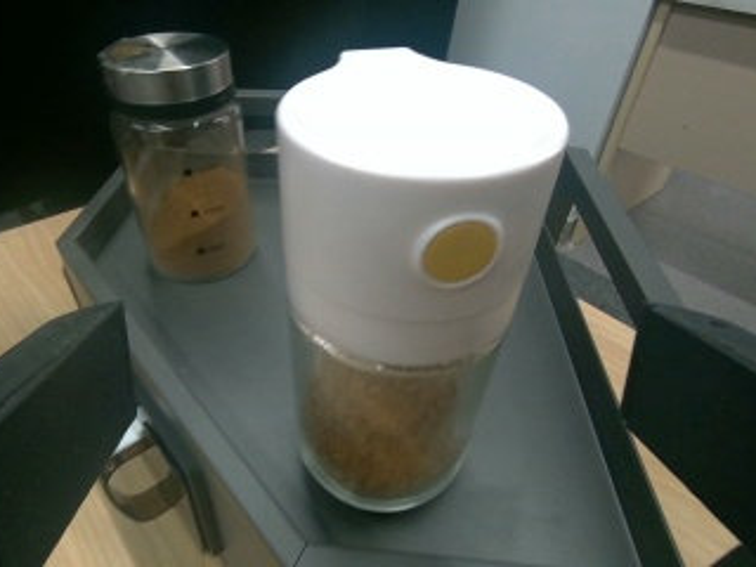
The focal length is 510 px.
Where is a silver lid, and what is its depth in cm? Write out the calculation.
Position in the image: (164, 67)
Endpoints: (103, 73), (228, 63)
Size in pixels = sqrt((228 - 103)**2 + (73 - 63)**2) = 125 px
Actual size ~ 5.0 cm
Depth = focal length * actual size / size in pixels = 510 * 5.0 / 125 = 20.4 cm
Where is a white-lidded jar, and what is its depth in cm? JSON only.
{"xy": [421, 140], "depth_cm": 9.3}
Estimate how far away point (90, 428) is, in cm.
7.8
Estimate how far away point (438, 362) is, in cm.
11.8
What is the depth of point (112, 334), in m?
0.08
